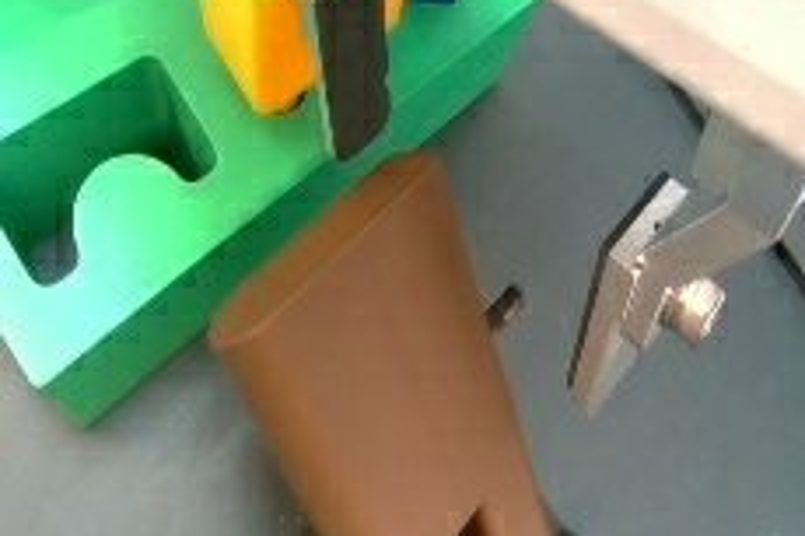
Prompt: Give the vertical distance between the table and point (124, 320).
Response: Approximately 1.9 in

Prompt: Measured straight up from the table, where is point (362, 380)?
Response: Approximately 4.0 in

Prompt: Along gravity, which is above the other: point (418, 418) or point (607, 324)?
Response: Point (607, 324)

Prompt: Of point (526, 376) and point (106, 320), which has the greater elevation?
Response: Point (106, 320)

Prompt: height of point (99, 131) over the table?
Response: Approximately 1.4 in

